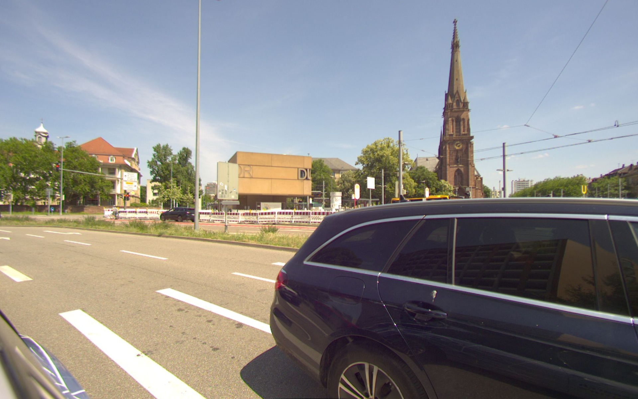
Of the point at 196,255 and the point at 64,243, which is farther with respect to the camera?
the point at 64,243

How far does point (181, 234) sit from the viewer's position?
50.3 ft

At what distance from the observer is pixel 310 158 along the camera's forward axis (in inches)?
1609

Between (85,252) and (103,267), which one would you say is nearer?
(103,267)

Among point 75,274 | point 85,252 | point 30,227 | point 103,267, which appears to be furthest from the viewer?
point 30,227

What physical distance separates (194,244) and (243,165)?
2568 cm

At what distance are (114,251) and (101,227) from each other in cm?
1383

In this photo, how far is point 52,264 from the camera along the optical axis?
863 centimetres

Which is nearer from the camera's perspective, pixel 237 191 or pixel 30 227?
pixel 237 191

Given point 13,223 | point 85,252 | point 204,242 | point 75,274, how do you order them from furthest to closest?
1. point 13,223
2. point 204,242
3. point 85,252
4. point 75,274

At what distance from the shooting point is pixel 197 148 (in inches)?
640

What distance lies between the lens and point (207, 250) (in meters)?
10.8

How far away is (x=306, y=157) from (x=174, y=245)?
96.5 feet

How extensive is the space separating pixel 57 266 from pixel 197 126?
9.38 m

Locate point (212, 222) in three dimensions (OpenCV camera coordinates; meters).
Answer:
(-10.43, 2.39, 34.20)

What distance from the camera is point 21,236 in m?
18.0

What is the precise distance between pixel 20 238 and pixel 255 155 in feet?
79.0

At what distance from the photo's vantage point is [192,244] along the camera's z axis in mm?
12542

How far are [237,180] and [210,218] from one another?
20.6 m

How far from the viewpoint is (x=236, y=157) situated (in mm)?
37511

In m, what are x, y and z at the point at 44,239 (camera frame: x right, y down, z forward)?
(-13.12, 1.93, 16.12)

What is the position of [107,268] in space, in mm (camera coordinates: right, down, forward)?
(-4962, 1630, 7980)

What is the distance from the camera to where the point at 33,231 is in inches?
846
